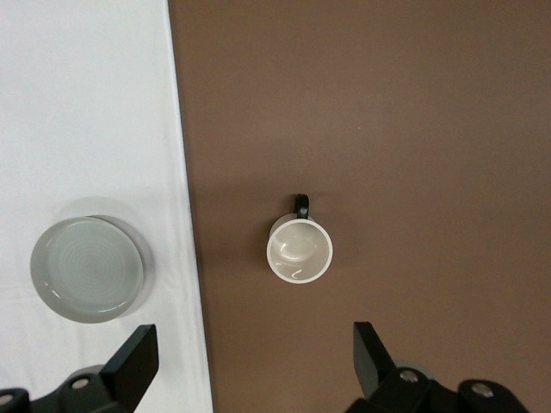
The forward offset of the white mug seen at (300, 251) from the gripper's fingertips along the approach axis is 40 cm.
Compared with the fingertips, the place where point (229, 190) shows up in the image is higher.
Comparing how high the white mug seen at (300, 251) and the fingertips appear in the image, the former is higher.
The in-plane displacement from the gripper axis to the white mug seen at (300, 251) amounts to 5 cm right and 6 cm down.
